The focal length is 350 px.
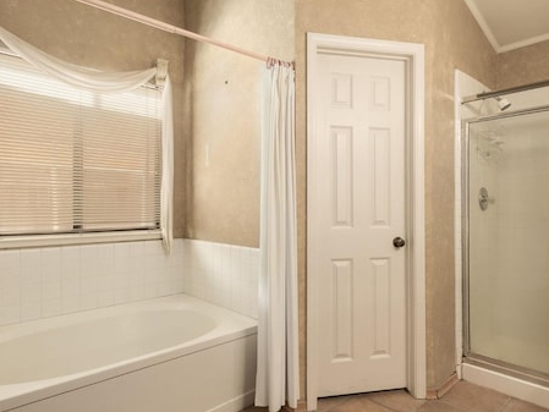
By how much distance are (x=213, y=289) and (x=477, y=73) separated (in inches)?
106

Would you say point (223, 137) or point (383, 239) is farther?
point (223, 137)

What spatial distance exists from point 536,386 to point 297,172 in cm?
191

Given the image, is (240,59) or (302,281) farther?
(240,59)

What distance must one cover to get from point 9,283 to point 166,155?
1303mm

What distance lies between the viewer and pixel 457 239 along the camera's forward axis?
95.6 inches

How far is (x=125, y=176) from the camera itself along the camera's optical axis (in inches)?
106

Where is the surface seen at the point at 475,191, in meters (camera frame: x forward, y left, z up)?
(2.52, -1.45, 0.11)

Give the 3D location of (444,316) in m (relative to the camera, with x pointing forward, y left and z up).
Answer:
(2.30, -1.12, -0.72)

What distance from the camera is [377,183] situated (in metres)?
2.20

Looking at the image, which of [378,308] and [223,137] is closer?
[378,308]

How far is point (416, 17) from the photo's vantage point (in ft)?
7.10

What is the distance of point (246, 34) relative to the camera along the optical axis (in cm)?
241

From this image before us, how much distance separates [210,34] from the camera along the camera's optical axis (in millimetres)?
2760

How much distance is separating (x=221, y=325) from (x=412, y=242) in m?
1.28

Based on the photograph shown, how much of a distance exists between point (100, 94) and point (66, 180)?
66 cm

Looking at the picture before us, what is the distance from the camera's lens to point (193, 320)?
253 centimetres

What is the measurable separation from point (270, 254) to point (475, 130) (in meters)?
1.72

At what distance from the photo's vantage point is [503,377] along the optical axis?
2213 mm

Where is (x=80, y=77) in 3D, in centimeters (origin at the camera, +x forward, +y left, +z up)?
(239, 129, 85)

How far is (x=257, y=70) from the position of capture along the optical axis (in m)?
2.34
